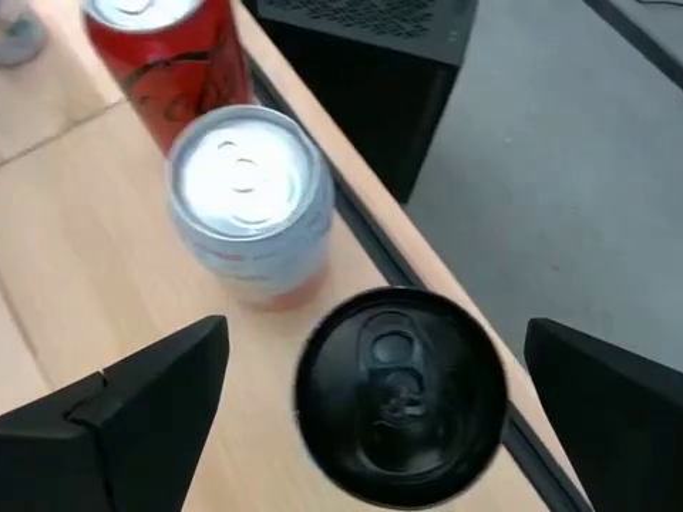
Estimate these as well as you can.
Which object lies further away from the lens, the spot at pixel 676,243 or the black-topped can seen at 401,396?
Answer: the spot at pixel 676,243
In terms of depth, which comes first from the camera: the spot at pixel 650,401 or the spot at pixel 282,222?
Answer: the spot at pixel 650,401
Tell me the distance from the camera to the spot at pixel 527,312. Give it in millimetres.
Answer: 1187 millimeters
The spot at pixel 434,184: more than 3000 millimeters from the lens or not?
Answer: no
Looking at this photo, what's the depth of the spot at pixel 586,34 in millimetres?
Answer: 1449 millimeters
